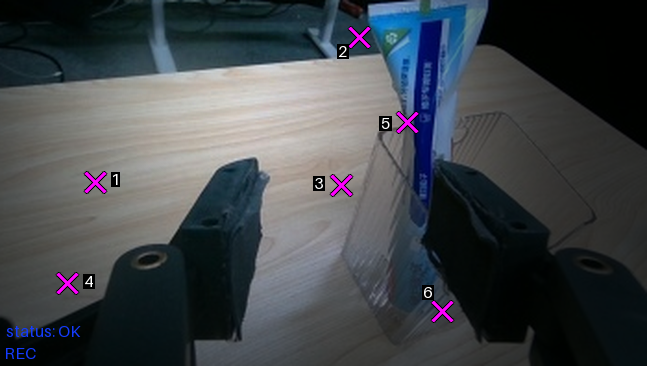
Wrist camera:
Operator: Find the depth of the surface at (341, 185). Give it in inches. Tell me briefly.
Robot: Somewhere near 14.2 in.
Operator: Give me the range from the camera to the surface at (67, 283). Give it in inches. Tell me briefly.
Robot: Roughly 9.8 in from the viewpoint.
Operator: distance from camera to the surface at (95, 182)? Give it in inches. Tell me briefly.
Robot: Somewhere near 12.1 in.
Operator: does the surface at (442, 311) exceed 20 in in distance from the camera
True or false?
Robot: false
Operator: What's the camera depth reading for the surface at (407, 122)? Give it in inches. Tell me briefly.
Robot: Looks like 8.0 in.
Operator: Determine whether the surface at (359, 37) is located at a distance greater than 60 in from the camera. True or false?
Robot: true
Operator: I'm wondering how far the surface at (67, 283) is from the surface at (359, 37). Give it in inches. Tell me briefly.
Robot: 76.2 in or so.
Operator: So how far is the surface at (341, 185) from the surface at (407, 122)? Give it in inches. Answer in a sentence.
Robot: I'd say 6.4 in.
